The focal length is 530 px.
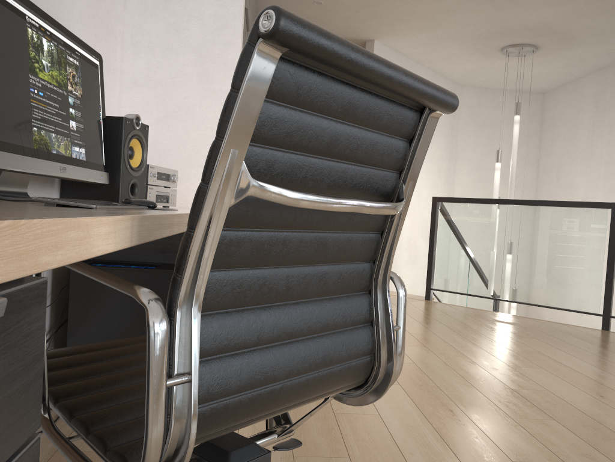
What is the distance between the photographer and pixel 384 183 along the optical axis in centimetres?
92

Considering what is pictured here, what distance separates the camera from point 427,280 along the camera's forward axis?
5.16 meters

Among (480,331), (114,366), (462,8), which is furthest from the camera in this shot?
(462,8)

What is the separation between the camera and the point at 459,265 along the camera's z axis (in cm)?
498

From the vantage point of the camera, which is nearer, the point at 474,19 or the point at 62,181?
the point at 62,181

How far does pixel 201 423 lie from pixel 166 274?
1.30 meters

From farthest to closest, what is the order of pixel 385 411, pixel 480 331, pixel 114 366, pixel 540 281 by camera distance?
pixel 540 281 > pixel 480 331 > pixel 385 411 > pixel 114 366

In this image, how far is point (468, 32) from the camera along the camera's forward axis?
542 centimetres

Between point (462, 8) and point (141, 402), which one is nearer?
point (141, 402)

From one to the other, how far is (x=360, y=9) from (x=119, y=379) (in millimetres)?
4775

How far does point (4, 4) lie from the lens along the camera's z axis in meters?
1.30

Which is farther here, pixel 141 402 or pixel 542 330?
pixel 542 330

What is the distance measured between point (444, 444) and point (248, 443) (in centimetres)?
113

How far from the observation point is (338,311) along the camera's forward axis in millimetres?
925

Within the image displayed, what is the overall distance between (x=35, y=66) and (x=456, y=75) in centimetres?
641

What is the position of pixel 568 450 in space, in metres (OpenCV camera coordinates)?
(0.91, 0.76, 1.86)

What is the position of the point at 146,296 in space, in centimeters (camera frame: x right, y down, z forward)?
(-19, 8, 62)

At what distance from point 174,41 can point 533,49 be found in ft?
14.4

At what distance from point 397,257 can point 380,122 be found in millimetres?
5777

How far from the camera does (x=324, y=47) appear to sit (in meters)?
0.63

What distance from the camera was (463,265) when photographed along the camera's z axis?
4945 millimetres

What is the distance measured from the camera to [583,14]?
15.7 ft

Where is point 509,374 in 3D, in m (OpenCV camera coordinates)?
(1.05, 0.74, 2.76)
